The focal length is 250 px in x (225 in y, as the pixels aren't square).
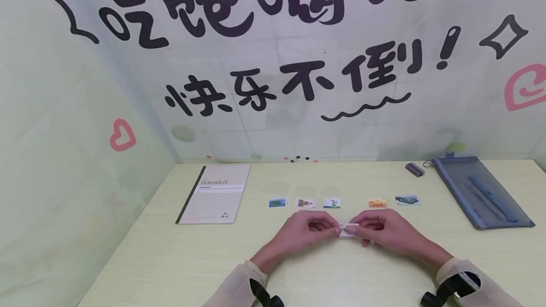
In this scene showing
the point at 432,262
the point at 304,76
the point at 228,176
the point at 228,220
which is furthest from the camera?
the point at 228,176

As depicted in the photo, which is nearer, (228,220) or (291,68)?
(291,68)

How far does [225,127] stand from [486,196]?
2.063 feet

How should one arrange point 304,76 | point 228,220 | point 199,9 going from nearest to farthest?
1. point 199,9
2. point 304,76
3. point 228,220

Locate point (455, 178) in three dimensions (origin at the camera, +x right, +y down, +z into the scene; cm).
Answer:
(42.9, 6.6, 54.8)

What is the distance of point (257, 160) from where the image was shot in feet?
2.415

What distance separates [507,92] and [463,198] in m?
0.259

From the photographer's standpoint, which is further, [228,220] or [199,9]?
[228,220]

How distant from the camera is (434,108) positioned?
0.517m

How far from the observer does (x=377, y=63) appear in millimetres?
459

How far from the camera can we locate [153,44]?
0.508m

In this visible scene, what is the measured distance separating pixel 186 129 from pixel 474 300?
0.693 m

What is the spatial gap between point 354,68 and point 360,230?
350mm

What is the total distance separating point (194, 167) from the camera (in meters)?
0.765

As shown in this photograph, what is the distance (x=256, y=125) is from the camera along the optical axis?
629mm

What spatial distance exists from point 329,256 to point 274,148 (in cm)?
33.5

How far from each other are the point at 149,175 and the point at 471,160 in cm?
82.3

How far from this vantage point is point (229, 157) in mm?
743

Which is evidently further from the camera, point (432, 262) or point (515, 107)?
point (515, 107)

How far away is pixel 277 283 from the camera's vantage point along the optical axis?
46.9 centimetres

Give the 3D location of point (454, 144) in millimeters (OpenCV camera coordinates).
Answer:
(447, -24, 572)

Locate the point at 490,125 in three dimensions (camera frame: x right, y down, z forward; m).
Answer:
(0.490, -0.071, 0.512)

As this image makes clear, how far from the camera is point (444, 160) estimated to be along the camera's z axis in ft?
1.939
